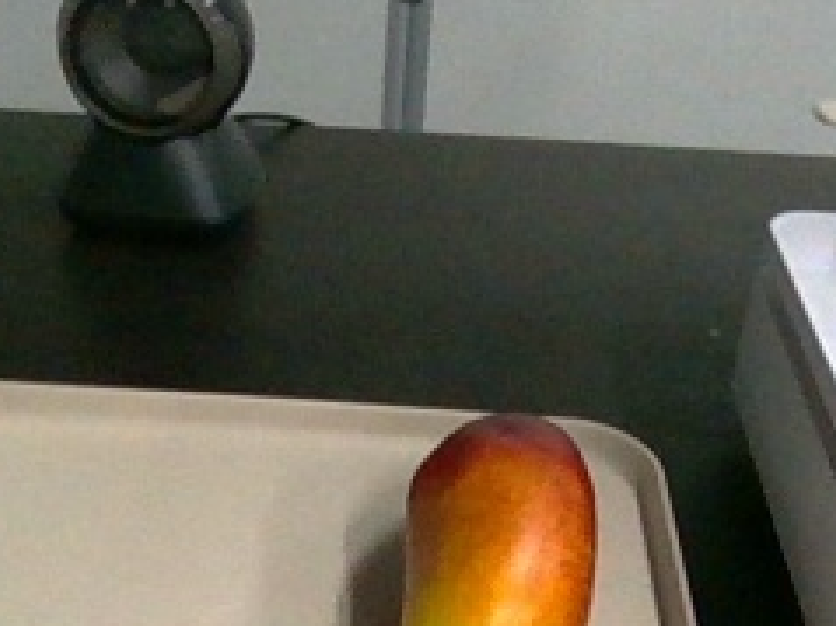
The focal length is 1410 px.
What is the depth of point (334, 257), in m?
0.683
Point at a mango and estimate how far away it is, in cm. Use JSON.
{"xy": [501, 519], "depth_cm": 42.0}
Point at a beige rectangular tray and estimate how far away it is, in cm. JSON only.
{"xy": [113, 599], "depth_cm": 46.6}
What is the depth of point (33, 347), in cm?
60.0
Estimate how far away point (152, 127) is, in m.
0.672
